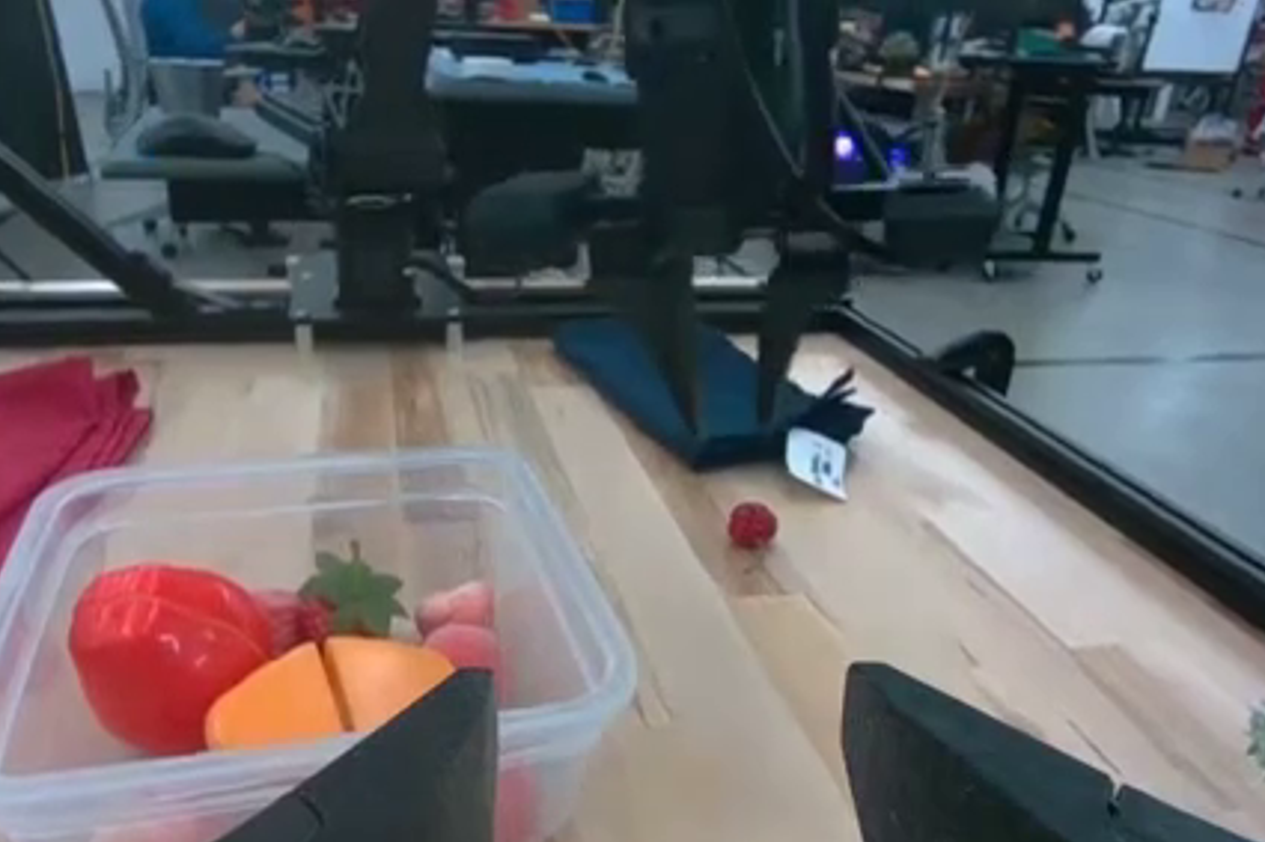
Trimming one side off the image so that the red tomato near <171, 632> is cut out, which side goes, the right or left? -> left
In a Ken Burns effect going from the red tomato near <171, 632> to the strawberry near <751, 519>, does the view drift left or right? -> right
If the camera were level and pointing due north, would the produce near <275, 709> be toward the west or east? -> west
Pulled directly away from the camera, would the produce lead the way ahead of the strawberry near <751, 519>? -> no
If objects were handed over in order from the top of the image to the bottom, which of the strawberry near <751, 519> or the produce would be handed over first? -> the strawberry
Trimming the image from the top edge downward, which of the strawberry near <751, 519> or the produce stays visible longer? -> the produce
